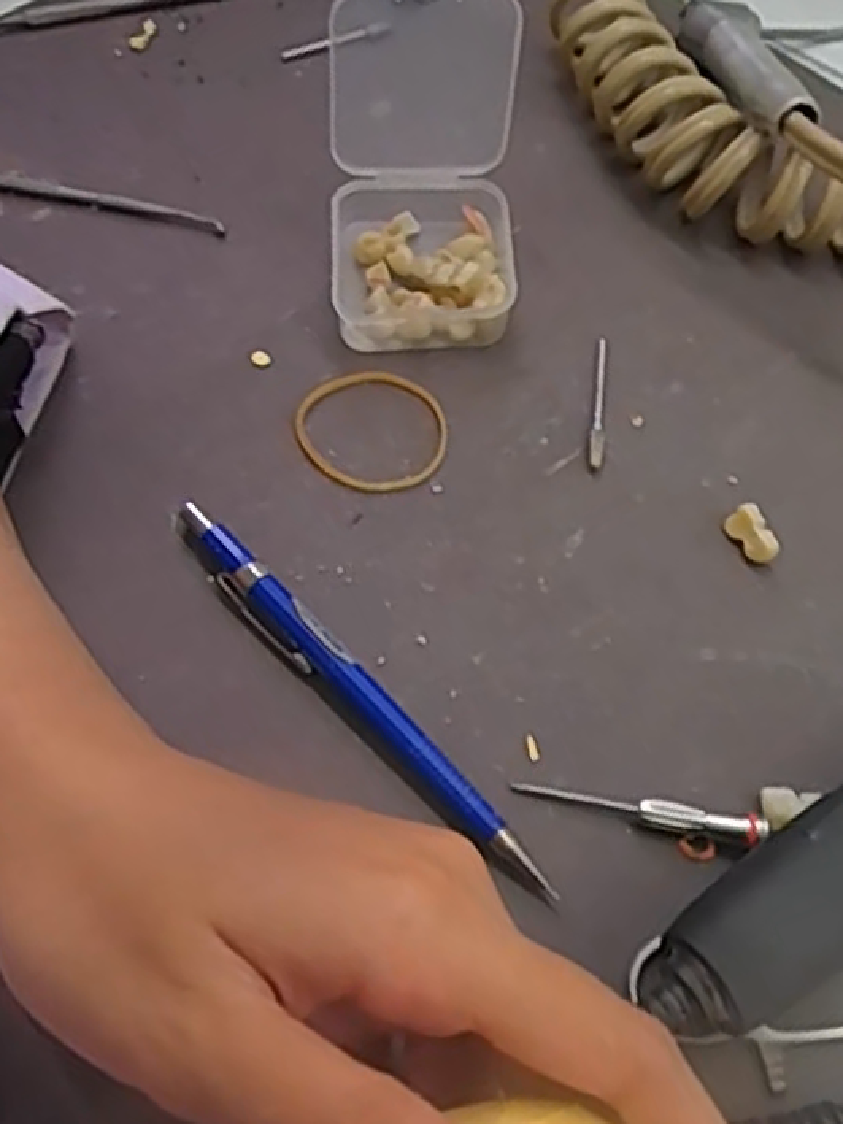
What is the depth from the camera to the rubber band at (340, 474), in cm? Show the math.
Opposite edges: (293, 432), (448, 432)
Real span parallel to the image plane ≈ 4.6 cm
Apparent span = 448 - 293 = 155 px
Focal length ≈ 1000 px
Distance from the camera = focal length × real span / apparent span = 1000 × 4.6 / 155 = 29.7 cm
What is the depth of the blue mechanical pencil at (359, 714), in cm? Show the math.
Opposite edges: (177, 517), (559, 898)
Real span parallel to the image plane ≈ 13.7 cm
Apparent span = √((559 - 177)² + (898 - 517)²) = 540 px
Distance from the camera = focal length × real span / apparent span = 1000 × 13.7 / 540 = 25.4 cm
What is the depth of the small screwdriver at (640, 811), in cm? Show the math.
Opposite edges: (510, 788), (768, 835)
Real span parallel to the image plane ≈ 6.3 cm
Apparent span = √((768 - 510)² + (835 - 788)²) = 262 px
Distance from the camera = focal length × real span / apparent span = 1000 × 6.3 / 262 = 24.0 cm
